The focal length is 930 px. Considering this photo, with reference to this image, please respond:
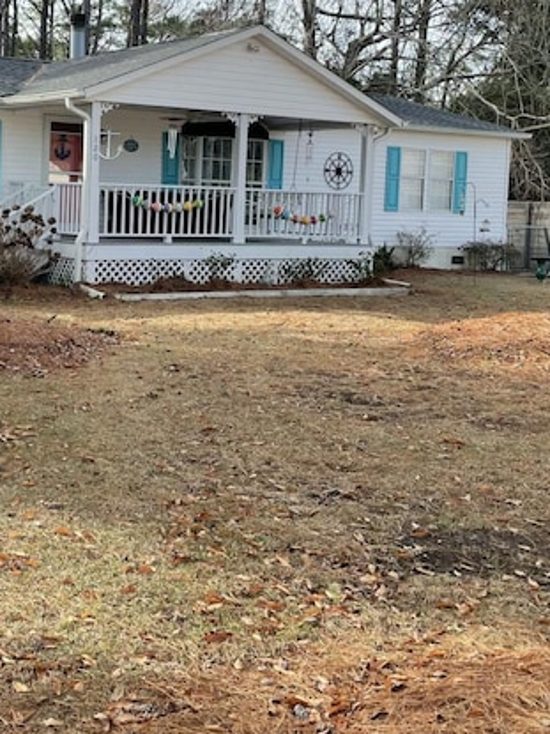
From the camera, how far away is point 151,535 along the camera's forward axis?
13.9ft

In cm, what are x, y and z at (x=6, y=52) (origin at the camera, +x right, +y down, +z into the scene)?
(-859, -1006, 2833)

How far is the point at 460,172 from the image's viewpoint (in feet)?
67.6

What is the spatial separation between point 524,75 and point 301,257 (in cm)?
1157

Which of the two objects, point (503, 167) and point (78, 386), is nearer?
point (78, 386)

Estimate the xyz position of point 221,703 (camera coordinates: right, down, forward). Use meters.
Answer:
(-0.16, 0.95, 2.81)

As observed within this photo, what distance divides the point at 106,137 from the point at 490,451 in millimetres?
11927

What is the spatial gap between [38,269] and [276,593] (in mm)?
11026

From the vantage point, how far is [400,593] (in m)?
3.81

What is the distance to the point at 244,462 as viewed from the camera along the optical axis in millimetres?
5466

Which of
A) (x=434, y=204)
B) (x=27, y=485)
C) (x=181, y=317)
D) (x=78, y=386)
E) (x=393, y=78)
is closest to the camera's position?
(x=27, y=485)

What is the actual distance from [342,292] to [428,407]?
8294 mm

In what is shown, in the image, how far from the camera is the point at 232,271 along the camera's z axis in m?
15.2

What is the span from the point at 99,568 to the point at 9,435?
6.99 ft

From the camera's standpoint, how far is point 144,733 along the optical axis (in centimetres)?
261

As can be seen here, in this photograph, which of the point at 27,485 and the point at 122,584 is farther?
the point at 27,485

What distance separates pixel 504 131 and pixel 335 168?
14.2ft

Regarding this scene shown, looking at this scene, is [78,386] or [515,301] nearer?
[78,386]

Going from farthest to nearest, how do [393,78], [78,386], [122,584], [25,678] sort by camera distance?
[393,78]
[78,386]
[122,584]
[25,678]

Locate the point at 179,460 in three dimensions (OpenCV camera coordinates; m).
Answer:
(-0.55, 0.53, 5.43)

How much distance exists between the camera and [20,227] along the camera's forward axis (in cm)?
1402

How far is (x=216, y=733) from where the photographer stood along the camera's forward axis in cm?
261

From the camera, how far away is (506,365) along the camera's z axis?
892cm
